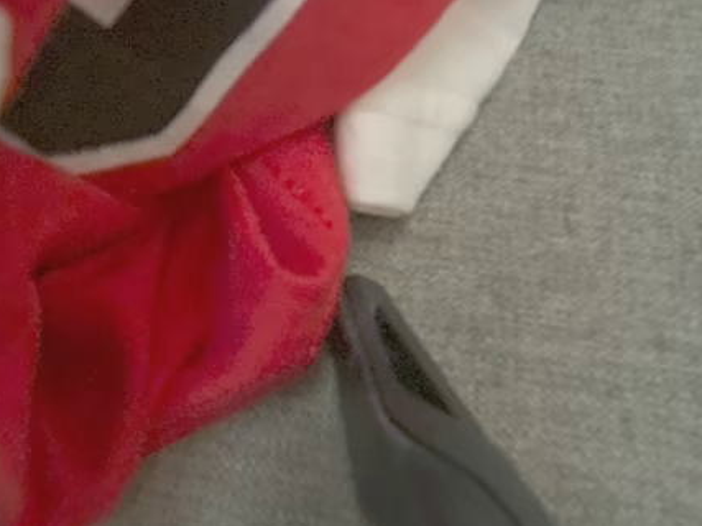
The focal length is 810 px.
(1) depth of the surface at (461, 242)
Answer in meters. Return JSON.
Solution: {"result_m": 0.121}
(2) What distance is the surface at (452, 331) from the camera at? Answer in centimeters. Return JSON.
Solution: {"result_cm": 11.3}
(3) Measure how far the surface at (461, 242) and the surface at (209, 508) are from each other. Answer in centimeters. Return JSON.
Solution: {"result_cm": 5.3}
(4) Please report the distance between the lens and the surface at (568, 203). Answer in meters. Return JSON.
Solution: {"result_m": 0.126}
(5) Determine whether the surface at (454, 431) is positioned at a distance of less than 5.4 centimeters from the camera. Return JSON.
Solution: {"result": false}
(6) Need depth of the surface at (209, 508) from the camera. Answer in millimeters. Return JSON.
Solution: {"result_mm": 99}
